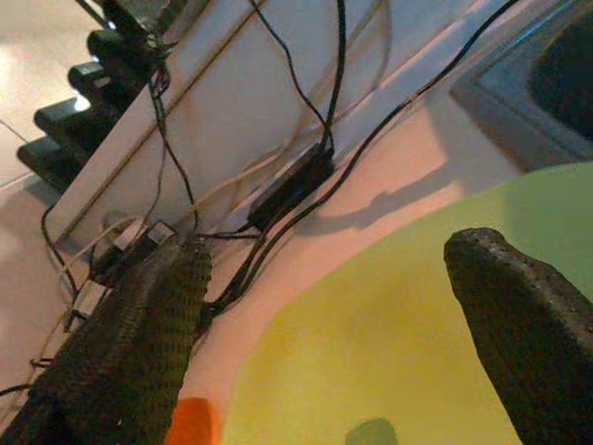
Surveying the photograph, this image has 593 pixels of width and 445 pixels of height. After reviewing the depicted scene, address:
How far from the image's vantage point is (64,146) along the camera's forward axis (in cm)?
59.8

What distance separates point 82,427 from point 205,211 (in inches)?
20.91

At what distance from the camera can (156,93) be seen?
1.289ft

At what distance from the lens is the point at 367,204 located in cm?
33.7

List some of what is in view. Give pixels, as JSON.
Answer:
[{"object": "wall cables", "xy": [301, 92]}]

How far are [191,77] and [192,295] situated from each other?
1.421 ft

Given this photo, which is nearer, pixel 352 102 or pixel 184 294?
pixel 184 294

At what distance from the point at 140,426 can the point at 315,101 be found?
0.43 metres

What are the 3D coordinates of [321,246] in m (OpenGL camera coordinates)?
(0.022, -0.021, -0.347)

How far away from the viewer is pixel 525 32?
0.34 meters

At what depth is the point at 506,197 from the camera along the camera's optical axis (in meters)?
0.19

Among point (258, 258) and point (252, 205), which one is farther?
point (252, 205)

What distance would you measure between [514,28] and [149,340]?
0.44m

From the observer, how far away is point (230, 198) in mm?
553

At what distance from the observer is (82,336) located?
2.44 inches

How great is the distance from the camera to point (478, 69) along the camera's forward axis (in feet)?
1.18

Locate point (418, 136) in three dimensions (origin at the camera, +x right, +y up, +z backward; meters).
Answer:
(0.115, 0.083, -0.357)

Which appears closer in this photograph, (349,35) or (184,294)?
(184,294)
